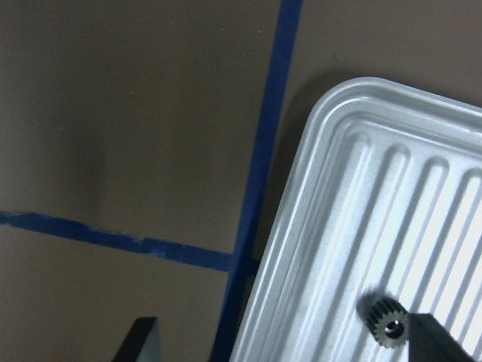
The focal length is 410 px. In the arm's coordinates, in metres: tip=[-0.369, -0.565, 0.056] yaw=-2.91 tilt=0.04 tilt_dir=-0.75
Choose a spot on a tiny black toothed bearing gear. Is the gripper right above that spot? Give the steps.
Tiny black toothed bearing gear: pixel (387, 316)
Where the gripper would land: (276, 278)
Gap right in the picture ≈ 0.056 m
Gap up in the picture ≈ -0.016 m
Picture right, in the arm's axes = (cos(yaw), sin(yaw)) = (cos(-2.91), sin(-2.91)) = (-0.973, -0.230)
Picture up, in the arm's axes = (-sin(yaw), cos(yaw)) = (0.230, -0.973)
Move = gap right · picture right + gap up · picture up = 0.056 · (-0.973, -0.230) + (-0.016) · (0.230, -0.973) = (-0.058, 0.003) m
Target = tip + move = (-0.369, -0.565) + (-0.058, 0.003) = (-0.427, -0.562) m
Distance to move = √((-0.058)² + 0.003²) = 0.058 m
Lined up (within 0.02 m)? 0.058 ≥ 0.02, so no
